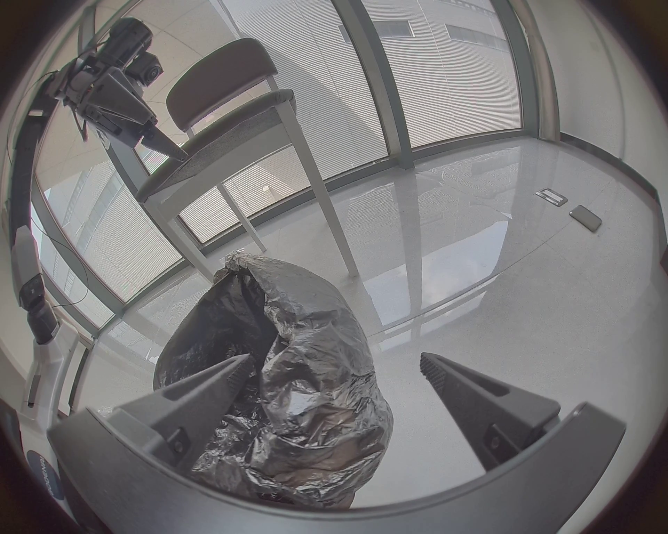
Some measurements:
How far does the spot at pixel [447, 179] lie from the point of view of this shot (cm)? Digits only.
69.9
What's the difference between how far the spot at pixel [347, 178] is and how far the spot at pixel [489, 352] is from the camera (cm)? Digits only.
78.2
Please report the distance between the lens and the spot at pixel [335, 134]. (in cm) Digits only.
92.2
